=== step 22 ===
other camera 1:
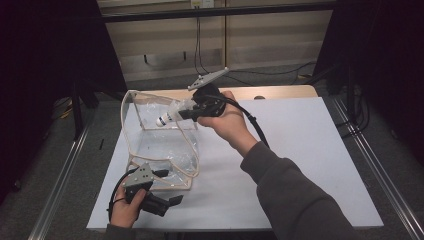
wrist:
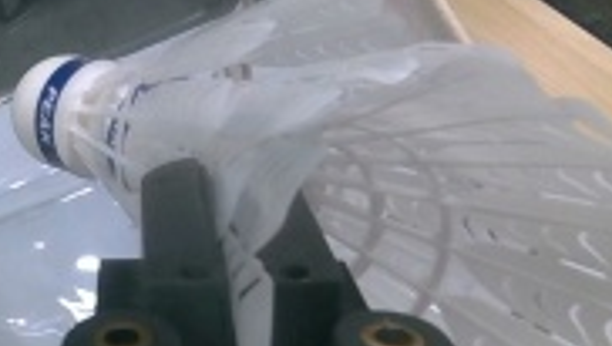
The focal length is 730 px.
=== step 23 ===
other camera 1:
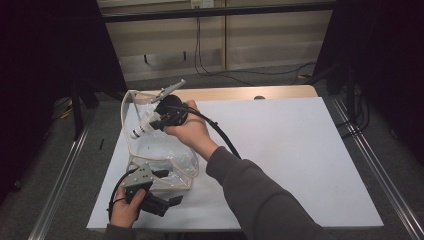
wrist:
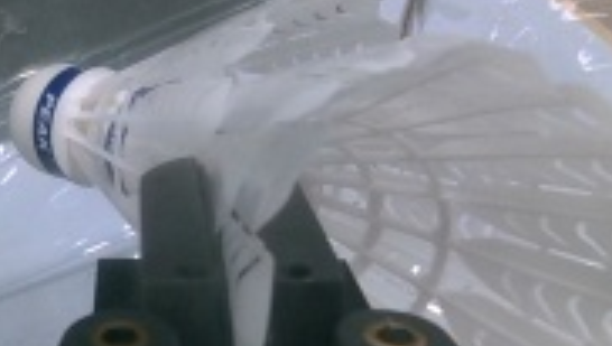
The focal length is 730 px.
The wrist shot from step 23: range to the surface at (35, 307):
28.9 centimeters.
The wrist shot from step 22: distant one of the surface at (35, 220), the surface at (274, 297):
The surface at (35, 220).
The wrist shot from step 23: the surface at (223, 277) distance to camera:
8.2 centimeters.
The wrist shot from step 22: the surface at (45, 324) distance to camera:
33.0 centimeters.
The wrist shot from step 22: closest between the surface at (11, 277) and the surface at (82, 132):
The surface at (82, 132).
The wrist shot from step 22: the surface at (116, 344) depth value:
7.1 centimeters.
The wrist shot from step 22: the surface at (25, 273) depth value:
34.6 centimeters.
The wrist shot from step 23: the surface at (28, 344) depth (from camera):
27.9 centimeters.
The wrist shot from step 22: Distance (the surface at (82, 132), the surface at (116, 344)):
10.1 centimeters.
